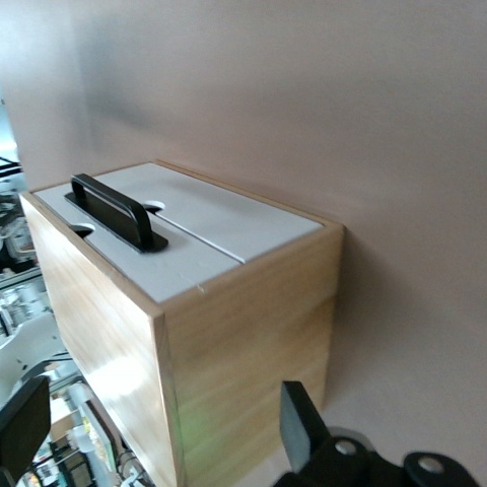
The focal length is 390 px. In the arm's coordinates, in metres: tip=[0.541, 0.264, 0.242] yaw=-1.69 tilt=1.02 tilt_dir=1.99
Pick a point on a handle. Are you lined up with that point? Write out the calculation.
Handle: pixel (134, 233)
Going straight down, the gripper lands at: (442, 221)
Offset right in the picture ≈ -0.188 m
Offset up in the picture ≈ -0.046 m
Picture right, in the arm's axes = (cos(yaw), sin(yaw)) = (cos(-1.69), sin(-1.69)) = (-0.119, -0.993)
Picture up, in the arm's axes = (-sin(yaw), cos(yaw)) = (0.993, -0.119)
Move = offset right × picture right + offset up × picture up = -0.188 × (-0.119, -0.993) + (-0.046) × (0.993, -0.119) = (-0.023, 0.192) m
Target = tip + move = (0.541, 0.264) + (-0.023, 0.192) = (0.518, 0.456) m
Length of the move = √((-0.023)² + 0.192²) = 0.193 m
Lined up (within 0.02 m)? 0.193 ≥ 0.02, so no
